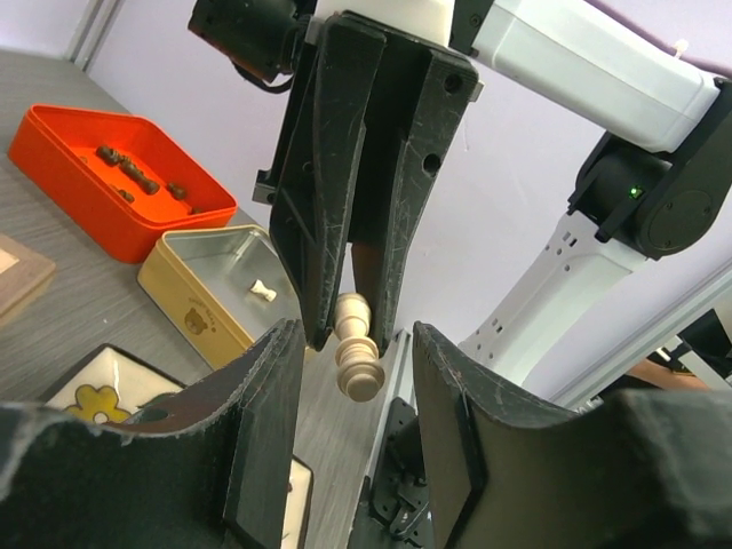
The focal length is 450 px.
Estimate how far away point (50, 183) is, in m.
0.45
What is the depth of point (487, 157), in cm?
70.6
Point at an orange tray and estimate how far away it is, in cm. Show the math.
Position in the image: (57, 140)
Edge pixels: (44, 105), (174, 229)
Span in the image = √((174 - 44)² + (229 - 105)²) = 180 px
Actual span ≈ 18.9 cm
Distance from the camera = focal length × actual span / span in the image = 450 × 18.9 / 180 = 47.2 cm
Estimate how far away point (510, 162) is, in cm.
70.3
